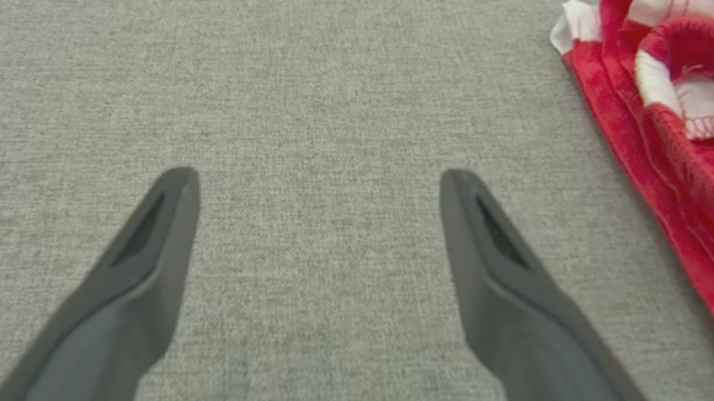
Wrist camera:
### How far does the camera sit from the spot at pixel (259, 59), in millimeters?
around 209 millimeters

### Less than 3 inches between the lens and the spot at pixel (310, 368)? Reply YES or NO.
NO

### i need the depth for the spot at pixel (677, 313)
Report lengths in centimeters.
around 16.7 centimeters

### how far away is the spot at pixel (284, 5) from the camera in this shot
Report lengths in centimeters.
around 23.1 centimeters

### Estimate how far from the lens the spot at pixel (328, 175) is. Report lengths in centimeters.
around 17.9 centimeters

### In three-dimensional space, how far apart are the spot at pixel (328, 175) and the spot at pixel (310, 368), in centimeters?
around 5.8 centimeters

